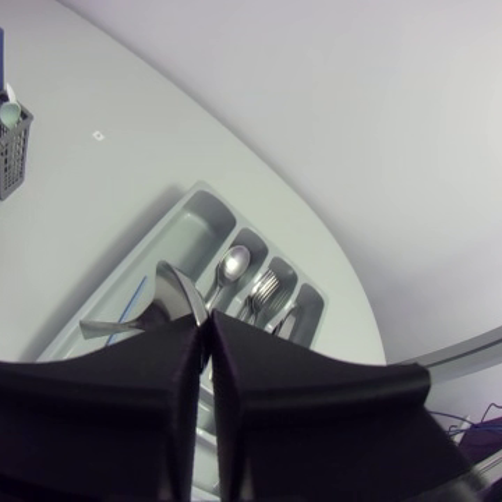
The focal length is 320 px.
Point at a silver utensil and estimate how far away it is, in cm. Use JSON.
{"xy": [261, 293], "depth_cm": 48.2}
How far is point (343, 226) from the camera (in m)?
0.693
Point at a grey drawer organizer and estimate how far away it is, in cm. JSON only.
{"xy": [202, 227], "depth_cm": 49.7}
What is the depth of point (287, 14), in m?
0.467
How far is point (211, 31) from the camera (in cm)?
55.3
